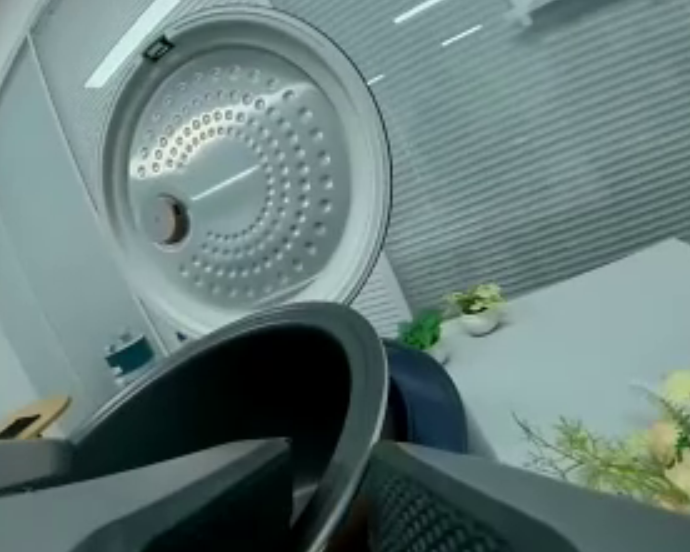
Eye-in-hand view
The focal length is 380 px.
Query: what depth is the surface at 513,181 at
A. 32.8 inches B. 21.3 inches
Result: A.
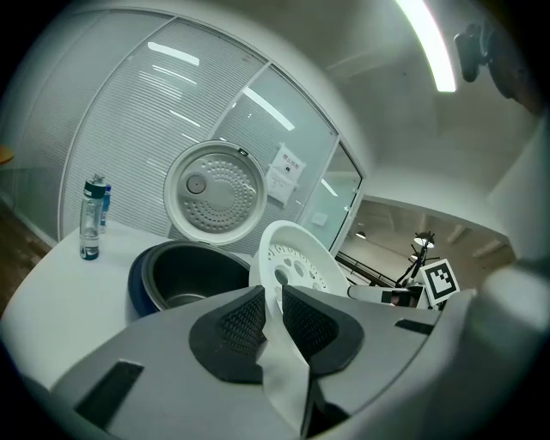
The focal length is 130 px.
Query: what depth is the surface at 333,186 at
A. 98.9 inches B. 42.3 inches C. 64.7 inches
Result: C.
